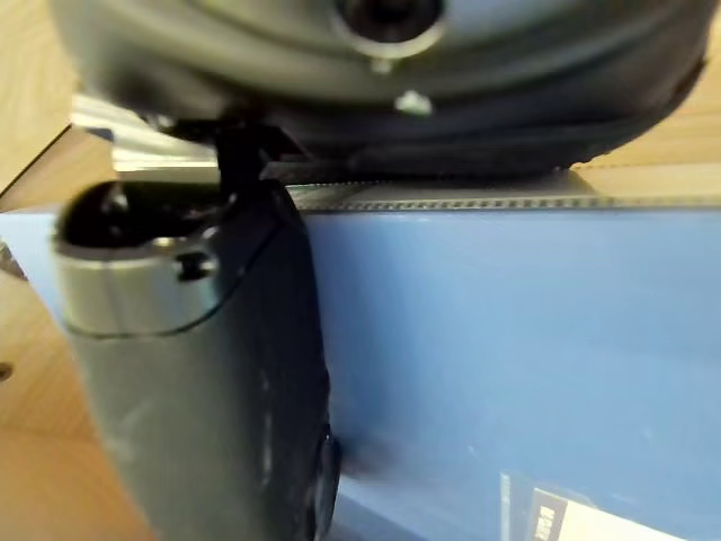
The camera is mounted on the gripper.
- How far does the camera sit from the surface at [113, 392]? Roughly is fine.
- 5 centimeters
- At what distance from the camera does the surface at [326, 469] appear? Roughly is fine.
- 8 centimeters
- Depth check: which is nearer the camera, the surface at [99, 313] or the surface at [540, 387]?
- The surface at [99, 313]
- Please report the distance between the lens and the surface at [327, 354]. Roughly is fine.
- 8 centimeters
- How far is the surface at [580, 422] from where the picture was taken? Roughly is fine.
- 7 centimeters
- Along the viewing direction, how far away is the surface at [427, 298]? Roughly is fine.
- 7 centimeters
